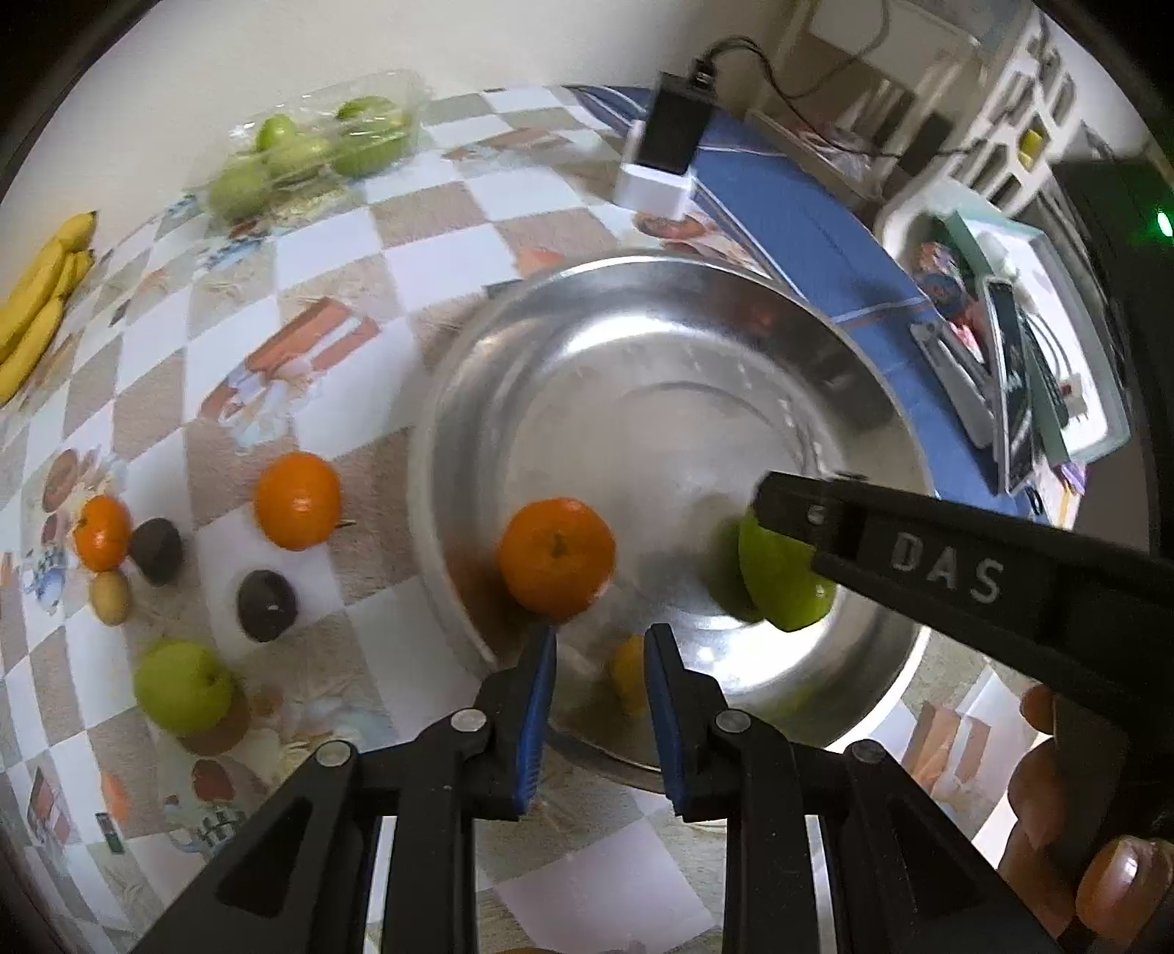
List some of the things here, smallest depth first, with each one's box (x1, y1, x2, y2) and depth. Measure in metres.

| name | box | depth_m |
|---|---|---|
| small yellow fruit | [608, 635, 648, 716] | 0.149 |
| green apple | [738, 508, 836, 632] | 0.153 |
| metal bowl | [409, 252, 932, 790] | 0.202 |

